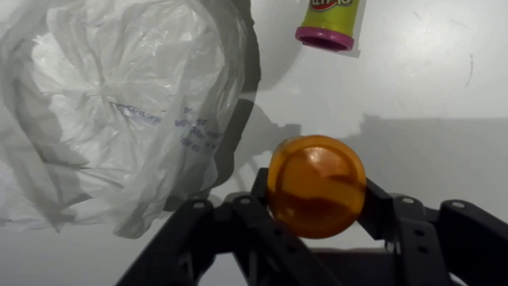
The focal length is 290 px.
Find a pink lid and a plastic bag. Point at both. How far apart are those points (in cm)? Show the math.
Pink lid: pixel (312, 33), depth ≈ 23.5 cm
Plastic bag: pixel (122, 68), depth ≈ 31.6 cm
Difference across the image ≈ 19.1 cm
Depth difference = 31.6 - 23.5 = 8.1 cm
Total distance = sqrt(difference across the image^2 + depth difference^2) = sqrt(19.1^2 + 8.1^2) = 20.7 cm
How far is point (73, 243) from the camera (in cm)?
42.8
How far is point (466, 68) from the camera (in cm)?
26.7
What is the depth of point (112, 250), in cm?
41.8
